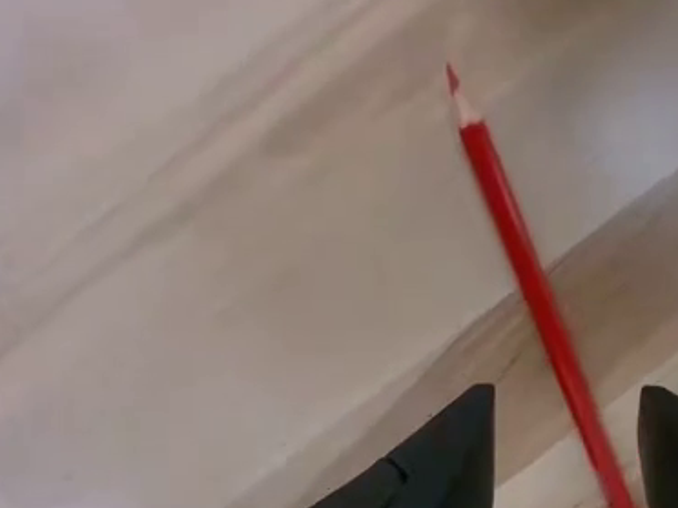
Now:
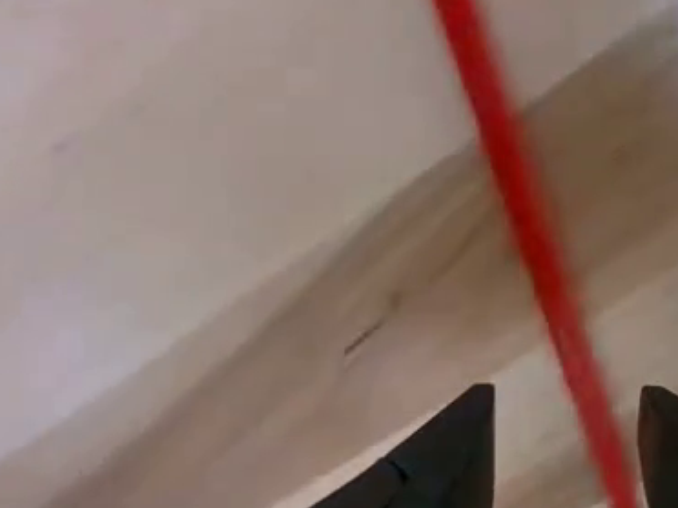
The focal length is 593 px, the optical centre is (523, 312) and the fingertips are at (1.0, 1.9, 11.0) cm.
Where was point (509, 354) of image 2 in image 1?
[546, 441]
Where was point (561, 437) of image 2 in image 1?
[587, 505]
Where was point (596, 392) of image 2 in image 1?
[612, 464]
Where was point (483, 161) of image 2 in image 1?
[522, 302]
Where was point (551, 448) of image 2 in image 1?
out of view
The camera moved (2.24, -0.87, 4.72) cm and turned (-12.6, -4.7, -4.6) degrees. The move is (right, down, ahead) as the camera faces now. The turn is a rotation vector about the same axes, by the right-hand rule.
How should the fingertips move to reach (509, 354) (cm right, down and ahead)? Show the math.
Same point in image 1: (546, 441)
Lens distortion: small
Corrected for the turn = (546, 441) rotated by (12.6, 4.7, 4.6) degrees = (589, 312)
Parallax in x = 589 − 509 = 80 px
Pixels from centre = 589 − 523 = 66 px
Depth = (focal length × move right − pixels from centre × move ahead) / parallax = (593 × 2.24 − 66 × 4.72) / 80 = (1328.32 − 311.52) / 80 = 1016.8 / 80 = 12.7 cm
Right of the camera = (x − centre x) × depth / focal length = (509 − 523) × 12.7 / 593 = -0.3 cm
Down from the camera = (y − centre y) × depth / focal length = (354 − 312) × 12.7 / 593 = 0.9 cm
From the fingertips = (right, down, depth) − fingertips = (-0.3, 0.9, 12.7) − (1.0, 1.9, 11.0) = (-1.3, -1.0, 1.7) cm
If I closed now, would that point be between the fingertips? no
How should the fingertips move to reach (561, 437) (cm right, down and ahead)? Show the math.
Same point in image 1: (587, 505)
Lens distortion: small
Corrected for the turn = (587, 505) rotated by (12.6, 4.7, 4.6) degrees = (623, 376)
Parallax in x = 623 − 561 = 62 px
Pixels from centre = 623 − 523 = 100 px
Depth = (focal length × move right − pixels from centre × move ahead) / parallax = (593 × 2.24 − 100 × 4.72) / 62 = (1328.32 − 472) / 62 = 856.32 / 62 = 13.8 cm
Right of the camera = (x − centre x) × depth / focal length = (561 − 523) × 13.8 / 593 = 0.9 cm
Down from the camera = (y − centre y) × depth / focal length = (437 − 312) × 13.8 / 593 = 2.9 cm
From the fingertips = (right, down, depth) − fingertips = (0.9, 2.9, 13.8) − (1.0, 1.9, 11.0) = (-0.1, 1.0, 2.8) cm
If I closed now, would that point be between the fingertips? no
